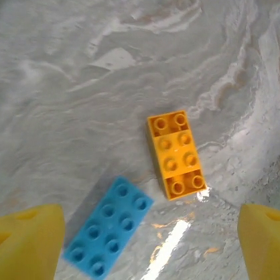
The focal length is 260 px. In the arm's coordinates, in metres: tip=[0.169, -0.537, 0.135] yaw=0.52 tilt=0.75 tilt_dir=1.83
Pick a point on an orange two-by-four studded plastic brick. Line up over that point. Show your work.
Orange two-by-four studded plastic brick: at (177, 154)
Where the gripper would land: (118, 206)
Error right in the image ≈ 0.043 m
Error up in the image ≈ 0.037 m
Image right, in the arm's axes = (cos(yaw), sin(yaw)) = (cos(0.52), sin(0.52)) = (0.868, 0.497)
Image up, in the arm's axes = (-sin(yaw), cos(yaw)) = (-0.497, 0.868)
Move = error right × image right + error up × image up = 0.043 × (0.868, 0.497) + 0.037 × (-0.497, 0.868) = (0.019, 0.053) m
New position = tip + move = (0.169, -0.537) + (0.019, 0.053) = (0.188, -0.484) m
Distance to move = √(0.019² + 0.053²) = 0.056 m
Lined up before the move (within 0.02 m)? 0.056 ≥ 0.02, so no
